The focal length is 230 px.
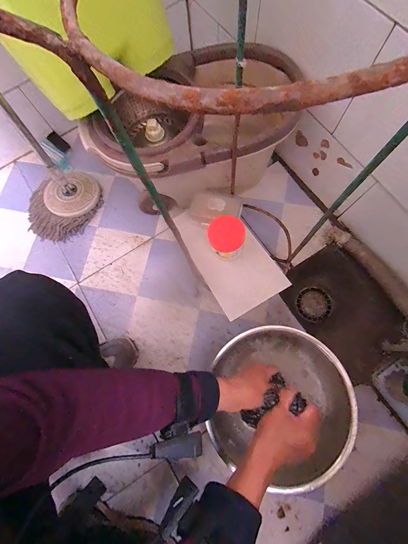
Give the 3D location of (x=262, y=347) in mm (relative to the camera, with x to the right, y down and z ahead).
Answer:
(141, 183, 566)

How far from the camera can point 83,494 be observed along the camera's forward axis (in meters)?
0.399

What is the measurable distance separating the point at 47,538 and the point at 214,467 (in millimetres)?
325

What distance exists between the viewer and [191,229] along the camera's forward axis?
60.3 cm

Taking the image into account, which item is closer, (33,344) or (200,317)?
(33,344)

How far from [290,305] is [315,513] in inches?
18.35

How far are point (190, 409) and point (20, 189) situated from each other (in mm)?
904

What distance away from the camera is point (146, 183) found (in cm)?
22.0

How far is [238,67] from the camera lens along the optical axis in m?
0.312

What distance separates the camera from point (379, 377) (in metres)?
0.578

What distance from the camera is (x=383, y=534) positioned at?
17.54 inches

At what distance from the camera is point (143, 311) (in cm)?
64.7

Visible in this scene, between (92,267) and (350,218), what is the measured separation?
733 millimetres

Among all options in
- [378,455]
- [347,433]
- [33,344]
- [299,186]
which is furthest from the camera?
[299,186]

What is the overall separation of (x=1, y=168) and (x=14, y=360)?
817 millimetres

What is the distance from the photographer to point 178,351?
616 millimetres

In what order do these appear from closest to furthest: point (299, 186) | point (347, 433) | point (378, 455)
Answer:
point (347, 433) → point (378, 455) → point (299, 186)

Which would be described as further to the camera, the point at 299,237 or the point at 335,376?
the point at 299,237

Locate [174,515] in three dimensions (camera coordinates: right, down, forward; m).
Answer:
(-0.041, 0.346, 0.332)

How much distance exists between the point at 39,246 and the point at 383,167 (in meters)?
0.922

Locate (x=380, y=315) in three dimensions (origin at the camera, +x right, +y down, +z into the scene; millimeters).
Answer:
(436, 107, 578)

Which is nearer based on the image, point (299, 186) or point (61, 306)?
point (61, 306)

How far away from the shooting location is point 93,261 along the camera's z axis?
27.22 inches
